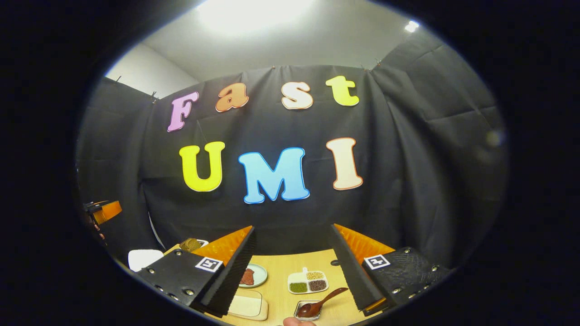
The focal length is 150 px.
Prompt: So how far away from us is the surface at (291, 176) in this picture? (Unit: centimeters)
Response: Roughly 71.0 centimeters

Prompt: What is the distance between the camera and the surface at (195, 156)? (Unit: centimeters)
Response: Roughly 69.2 centimeters

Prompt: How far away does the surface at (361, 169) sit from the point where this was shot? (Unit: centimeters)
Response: Roughly 70.9 centimeters

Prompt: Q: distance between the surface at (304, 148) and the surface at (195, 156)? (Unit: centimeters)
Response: Roughly 60.9 centimeters

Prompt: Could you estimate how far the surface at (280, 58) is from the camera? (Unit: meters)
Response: Roughly 1.343 meters

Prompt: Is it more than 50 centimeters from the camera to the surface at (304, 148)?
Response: Yes

